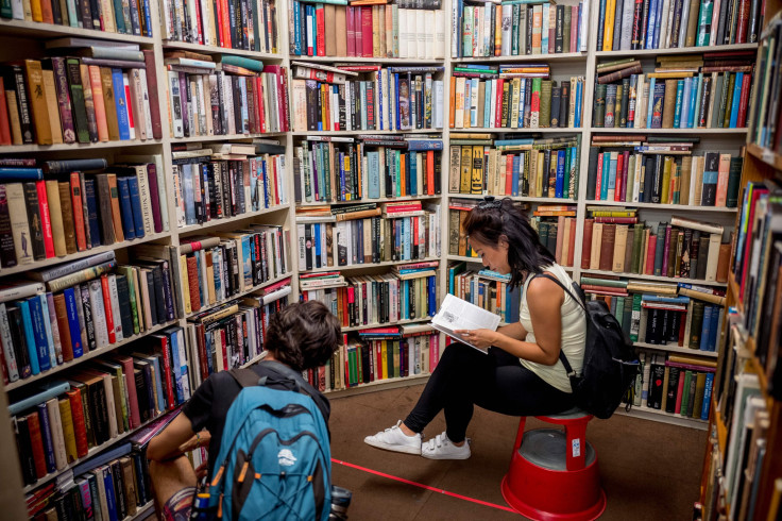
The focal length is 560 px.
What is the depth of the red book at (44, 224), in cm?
180.0
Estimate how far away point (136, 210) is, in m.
2.11
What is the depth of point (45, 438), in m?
1.84
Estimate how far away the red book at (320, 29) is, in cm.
295.3
